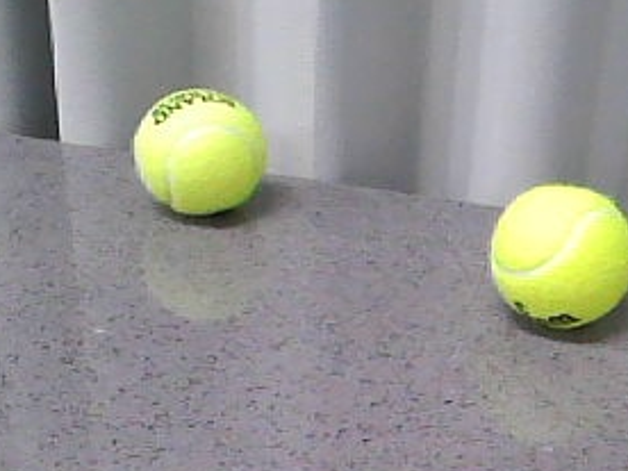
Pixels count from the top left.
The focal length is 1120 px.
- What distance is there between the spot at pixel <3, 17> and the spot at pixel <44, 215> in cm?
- roughly 15.6 cm
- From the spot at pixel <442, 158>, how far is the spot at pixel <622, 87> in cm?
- I get 11.5 cm.
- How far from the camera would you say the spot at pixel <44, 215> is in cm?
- Somewhere near 61.6 cm.
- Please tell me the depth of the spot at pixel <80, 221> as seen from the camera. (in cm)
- Estimated at 60.9 cm.
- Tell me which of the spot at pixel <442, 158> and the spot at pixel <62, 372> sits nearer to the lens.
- The spot at pixel <62, 372>, I think.
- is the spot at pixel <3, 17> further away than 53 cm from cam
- yes
